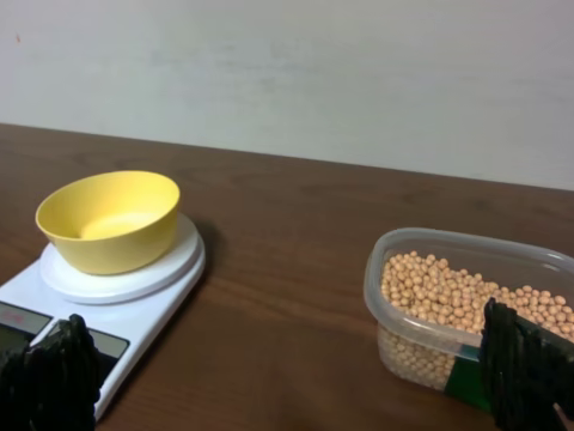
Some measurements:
Prompt: Please estimate how far the point at 315,50 lies from the point at 460,249.
Options: 19.2 centimeters | 36.7 centimeters
Response: 36.7 centimeters

Prompt: From this vantage point, how far off is the point at 79,200?
Options: 339.9 centimeters | 76.5 centimeters | 161.2 centimeters | 36.3 centimeters
Response: 36.3 centimeters

Prompt: Compute the depth of the point at 315,50 in camera coordinates.
Options: 55.1 centimeters | 96.4 centimeters
Response: 55.1 centimeters

Prompt: Give the depth of the point at 133,313 relative to the camera.
Options: 17.8 centimeters | 30.7 centimeters
Response: 30.7 centimeters

Prompt: Quick one: the point at 455,92 nearer the lens than the point at 423,359?
Options: Yes | No
Response: No

Prompt: how far away is the point at 460,249 from the camera in this shot
Options: 14.6 centimeters | 31.5 centimeters
Response: 31.5 centimeters

Prompt: How far away does the point at 37,188 sit from the point where this was shot?
Options: 53.8 centimeters | 26.3 centimeters
Response: 53.8 centimeters

